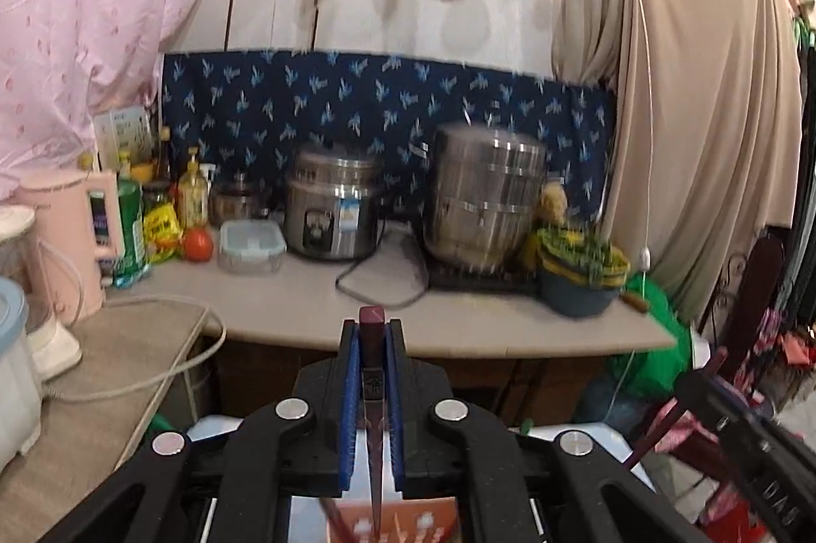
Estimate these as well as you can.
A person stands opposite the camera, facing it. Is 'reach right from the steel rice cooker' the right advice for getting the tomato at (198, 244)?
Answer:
yes
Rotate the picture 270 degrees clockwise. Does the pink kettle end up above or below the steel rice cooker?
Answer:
below
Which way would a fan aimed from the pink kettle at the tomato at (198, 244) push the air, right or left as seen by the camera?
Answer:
right
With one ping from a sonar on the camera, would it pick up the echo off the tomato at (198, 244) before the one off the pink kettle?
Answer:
no
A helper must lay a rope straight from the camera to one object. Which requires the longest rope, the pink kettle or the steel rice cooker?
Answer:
the steel rice cooker
